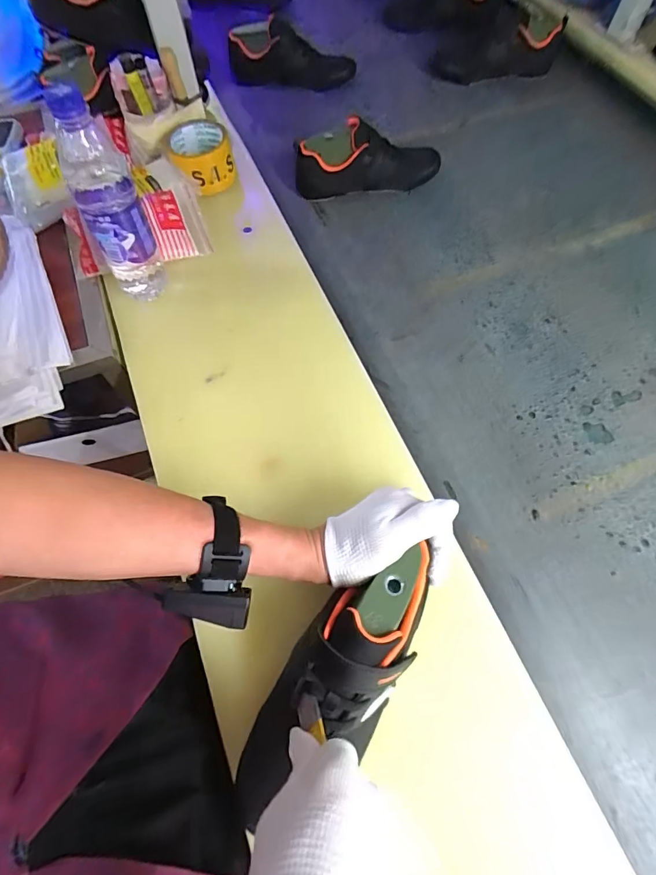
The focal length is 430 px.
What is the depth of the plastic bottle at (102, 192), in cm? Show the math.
Edges: (61, 83), (146, 299)
Real size across the view ~ 25.9 cm
Size in pixels = sqrt((146 - 61)**2 + (299 - 83)**2) = 232 px
Distance = focal length * real size / size in pixels = 430 * 25.9 / 232 = 48.0 cm
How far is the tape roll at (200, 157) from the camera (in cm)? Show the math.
Edges: (203, 118), (203, 196)
Real size across the view ~ 11.6 cm
Size in pixels = 196 - 118 = 78 px
Distance = focal length * real size / size in pixels = 430 * 11.6 / 78 = 63.9 cm
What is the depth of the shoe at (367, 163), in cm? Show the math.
Edges: (295, 168), (440, 155)
Real size across the view ~ 24.1 cm
Size in pixels = sqrt((440 - 295)**2 + (168 - 155)**2) = 146 px
Distance = focal length * real size / size in pixels = 430 * 24.1 / 146 = 71.0 cm
